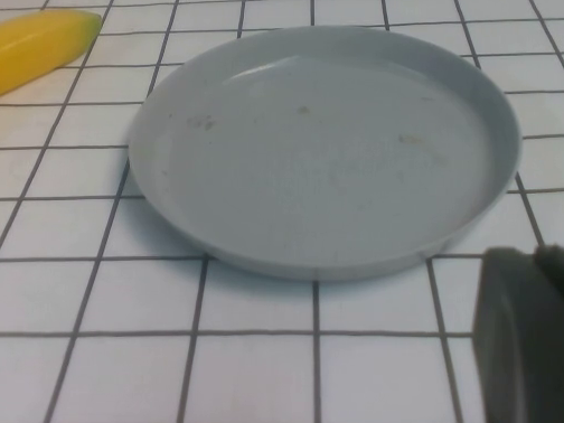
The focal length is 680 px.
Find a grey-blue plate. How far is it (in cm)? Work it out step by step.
Location: (320, 143)
Edge pixels: (128, 153), (519, 153)
Apparent span = 519 - 128 = 391 px
Actual span ~ 18.3 cm
Depth = focal length * actual span / apparent span = 680 * 18.3 / 391 = 31.8 cm
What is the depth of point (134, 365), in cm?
26.0
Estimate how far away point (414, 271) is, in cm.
28.6
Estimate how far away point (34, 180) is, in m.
0.345
